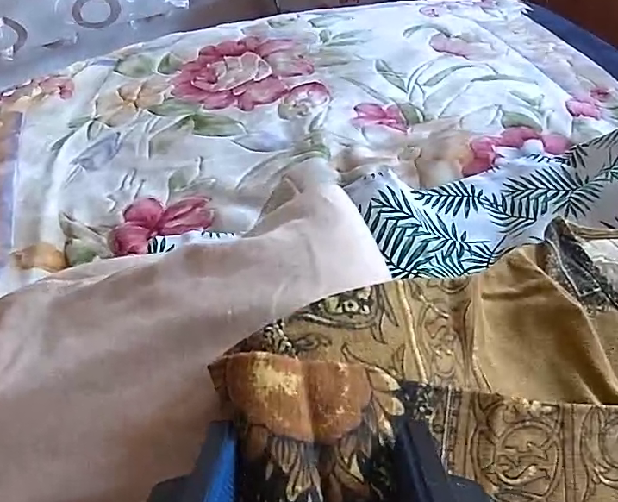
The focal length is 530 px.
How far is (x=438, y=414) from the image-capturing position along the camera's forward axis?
12.2 centimetres

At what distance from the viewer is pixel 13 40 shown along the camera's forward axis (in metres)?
1.447

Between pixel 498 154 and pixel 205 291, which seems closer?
pixel 205 291

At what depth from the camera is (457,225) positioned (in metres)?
0.551

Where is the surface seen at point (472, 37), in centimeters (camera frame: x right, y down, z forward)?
(32.3, -43.5, 98.1)

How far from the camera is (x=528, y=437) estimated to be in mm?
131

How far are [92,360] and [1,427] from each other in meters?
0.035

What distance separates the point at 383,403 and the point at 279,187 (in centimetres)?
53.0

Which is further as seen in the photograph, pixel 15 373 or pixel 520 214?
pixel 520 214

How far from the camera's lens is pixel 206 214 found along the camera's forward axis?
0.614 meters

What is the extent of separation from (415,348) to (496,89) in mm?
795

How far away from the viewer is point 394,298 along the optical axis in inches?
5.52

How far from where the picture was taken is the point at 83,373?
13.4 cm

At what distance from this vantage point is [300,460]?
103mm

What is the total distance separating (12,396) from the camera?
5.28 inches

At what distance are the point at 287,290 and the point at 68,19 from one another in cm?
170.7

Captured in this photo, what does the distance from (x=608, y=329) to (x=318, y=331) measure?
0.121m

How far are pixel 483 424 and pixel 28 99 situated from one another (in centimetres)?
102.4

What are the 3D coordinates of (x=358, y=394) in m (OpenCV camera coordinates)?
(0.011, 0.031, 0.114)

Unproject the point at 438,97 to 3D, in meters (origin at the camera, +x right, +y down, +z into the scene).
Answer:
(0.199, -0.242, 0.797)

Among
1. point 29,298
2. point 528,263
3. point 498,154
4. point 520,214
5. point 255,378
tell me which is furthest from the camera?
point 498,154

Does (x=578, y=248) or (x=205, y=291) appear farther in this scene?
(x=578, y=248)

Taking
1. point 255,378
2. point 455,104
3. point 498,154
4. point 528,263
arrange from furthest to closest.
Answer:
1. point 455,104
2. point 498,154
3. point 528,263
4. point 255,378
